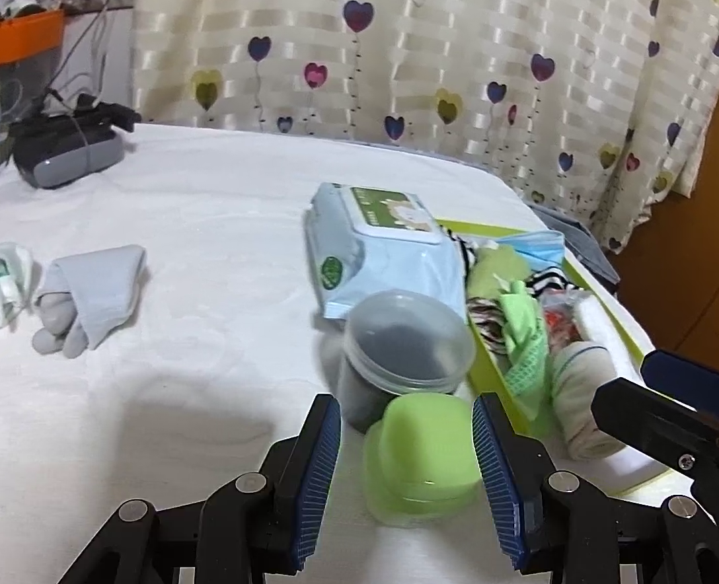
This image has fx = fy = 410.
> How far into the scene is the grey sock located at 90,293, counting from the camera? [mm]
207 mm.
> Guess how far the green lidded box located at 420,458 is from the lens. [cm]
15.4 cm.
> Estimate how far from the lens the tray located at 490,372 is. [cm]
24.3 cm.
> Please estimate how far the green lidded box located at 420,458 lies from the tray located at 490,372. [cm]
10.7 cm.
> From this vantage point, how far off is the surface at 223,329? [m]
0.264 m.
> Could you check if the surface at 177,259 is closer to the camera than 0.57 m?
Yep.
